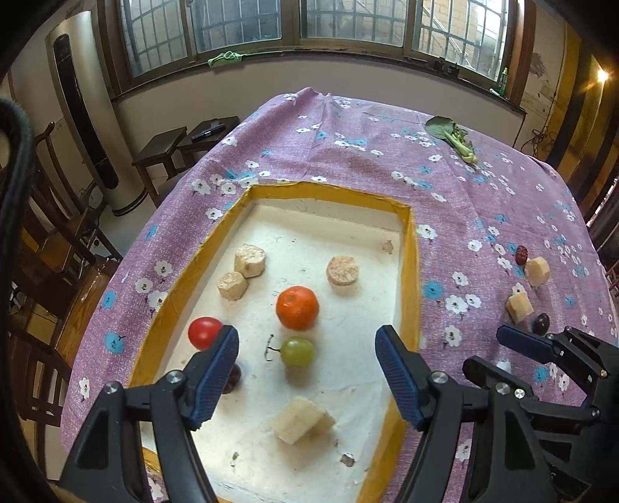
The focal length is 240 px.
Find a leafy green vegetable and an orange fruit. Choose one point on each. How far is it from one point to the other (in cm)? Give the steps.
Leafy green vegetable: pixel (441, 128), depth ≈ 42.6 cm
Orange fruit: pixel (297, 303), depth ≈ 18.1 cm
Difference across the image ≈ 48.6 cm
Depth difference = 42.6 - 18.1 = 24.5 cm
Straight-line distance = √(difference across the image² + depth difference²) = √(48.6² + 24.5²) = 54.4 cm
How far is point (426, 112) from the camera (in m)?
0.96
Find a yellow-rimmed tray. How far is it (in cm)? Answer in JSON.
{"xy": [314, 201], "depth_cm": 25.9}
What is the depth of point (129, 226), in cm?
135.6
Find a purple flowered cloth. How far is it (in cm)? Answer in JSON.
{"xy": [474, 217], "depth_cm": 25.8}
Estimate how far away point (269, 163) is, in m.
0.34
